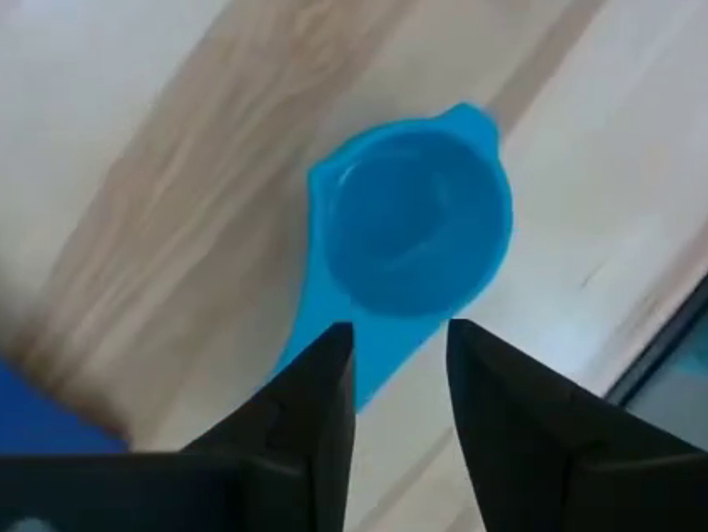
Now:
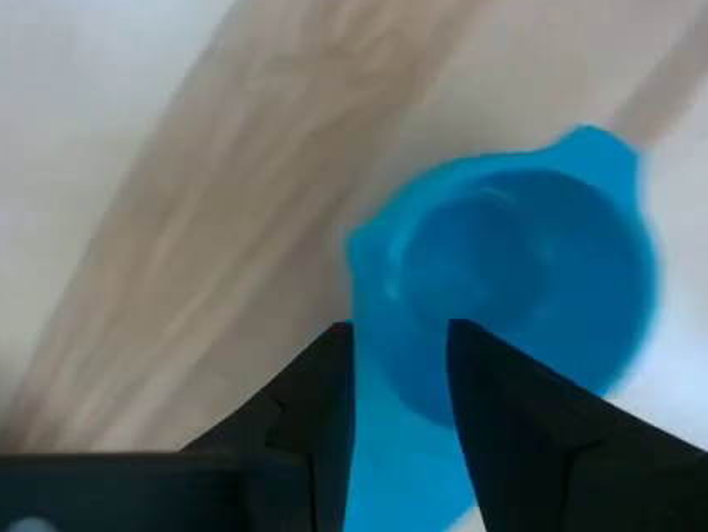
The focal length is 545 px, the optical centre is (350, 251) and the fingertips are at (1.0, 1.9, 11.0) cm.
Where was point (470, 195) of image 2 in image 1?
[390, 147]
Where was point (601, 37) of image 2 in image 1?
[476, 48]
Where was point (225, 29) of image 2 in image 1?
[216, 26]
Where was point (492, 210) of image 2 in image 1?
[402, 160]
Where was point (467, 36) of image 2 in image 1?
[385, 43]
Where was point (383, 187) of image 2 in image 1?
[326, 145]
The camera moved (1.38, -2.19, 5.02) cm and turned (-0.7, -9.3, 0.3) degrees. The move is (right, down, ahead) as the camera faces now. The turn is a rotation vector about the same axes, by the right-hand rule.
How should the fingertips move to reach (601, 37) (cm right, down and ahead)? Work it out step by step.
Match in image 1: (476, 48)
Lens distortion: small
Without the rotation = (476, 48) rotated by (0.7, 9.3, -0.3) degrees = (573, 28)
Disparity in x = 573 - 601 = -28 px
Pixels from centre = 573 - 350 = 223 px
Depth = (focal length · move right - pixels from centre · move ahead) / disparity = (545 · 1.38 - 223 · 5.02) / (-28) = (752.1 - 1119.46) / (-28) = -367.36 / (-28) = 13.1 cm
Right of the camera = (x - centre x) · depth / focal length = (601 - 350) · 13.1 / 545 = 6.0 cm
Down from the camera = (y - centre y) · depth / focal length = (37 - 251) · 13.1 / 545 = -5.1 cm
From the fingertips = (right, down, depth) - fingertips = (6.0, -5.1, 13.1) - (1.0, 1.9, 11.0) = (5.0, -7.0, 2.1) cm
Would closing now pinch that exact spot? no
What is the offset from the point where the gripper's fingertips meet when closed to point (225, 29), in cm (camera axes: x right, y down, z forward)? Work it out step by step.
Match in image 1: (216, 26)
Lens distortion: small
Without the rotation = (216, 26) rotated by (0.7, 9.3, -0.3) degrees = (305, 25)
Disparity in x = 305 - 225 = 80 px
Pixels from centre = 305 - 350 = -45 px
Depth = (focal length · move right - pixels from centre · move ahead) / disparity = (545 · 1.38 - (-45) · 5.02) / 80 = (752.1 - (-225.9)) / 80 = 978 / 80 = 12.2 cm
Right of the camera = (x - centre x) · depth / focal length = (225 - 350) · 12.2 / 545 = -2.8 cm
Down from the camera = (y - centre y) · depth / focal length = (29 - 251) · 12.2 / 545 = -5.0 cm
From the fingertips = (right, down, depth) - fingertips = (-2.8, -5.0, 12.2) - (1.0, 1.9, 11.0) = (-3.8, -6.9, 1.2) cm
Would closing now pinch that exact spot? no
